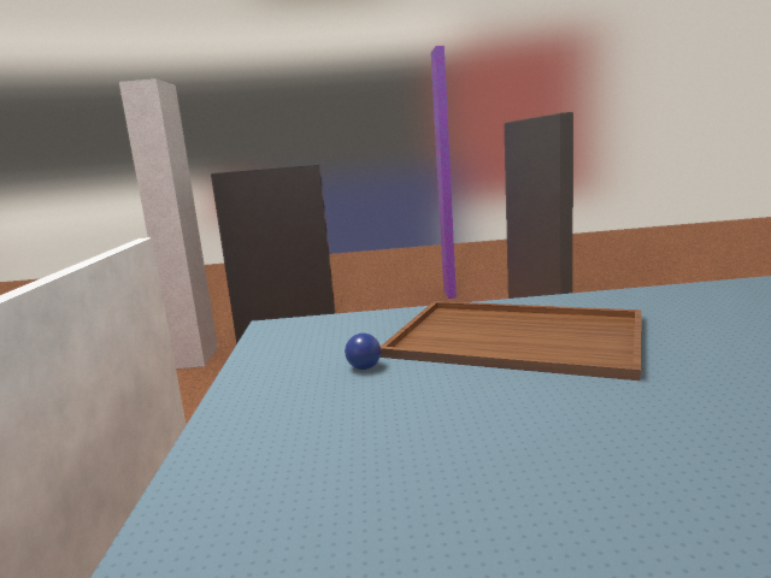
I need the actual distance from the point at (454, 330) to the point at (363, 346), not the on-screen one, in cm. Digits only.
17.1
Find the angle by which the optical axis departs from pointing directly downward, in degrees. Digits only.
76
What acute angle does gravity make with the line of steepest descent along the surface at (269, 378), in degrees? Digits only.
90
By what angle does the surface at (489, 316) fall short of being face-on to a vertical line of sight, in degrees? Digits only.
1
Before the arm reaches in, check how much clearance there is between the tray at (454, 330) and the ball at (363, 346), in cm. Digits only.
1.6
